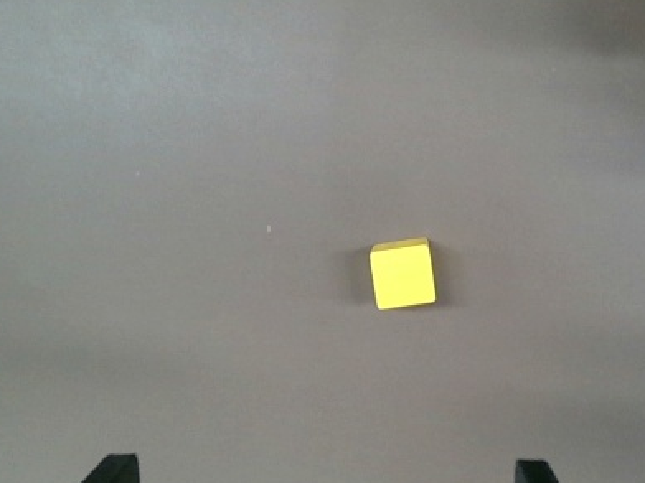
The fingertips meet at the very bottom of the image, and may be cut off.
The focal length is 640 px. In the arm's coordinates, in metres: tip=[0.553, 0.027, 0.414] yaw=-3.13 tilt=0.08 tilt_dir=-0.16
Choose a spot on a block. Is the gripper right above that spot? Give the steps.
Block: at (403, 274)
Spot straight below the gripper: (392, 269)
Offset right in the picture: about 0.009 m
Offset up in the picture: about -0.004 m
Picture right, in the arm's axes = (cos(yaw), sin(yaw)) = (cos(-3.13), sin(-3.13)) = (-1.000, -0.012)
Picture up, in the arm's axes = (-sin(yaw), cos(yaw)) = (0.012, -1.000)
Move = offset right * picture right + offset up * picture up = 0.009 * (-1.000, -0.012) + (-0.004) * (0.012, -1.000) = (-0.009, 0.004) m
Goal = tip + move = (0.553, 0.027) + (-0.009, 0.004) = (0.544, 0.031) m
Distance to move = sqrt((-0.009)^2 + 0.004^2) = 0.010 m
Lined up (within 0.02 m)? 0.010 < 0.02, so yes
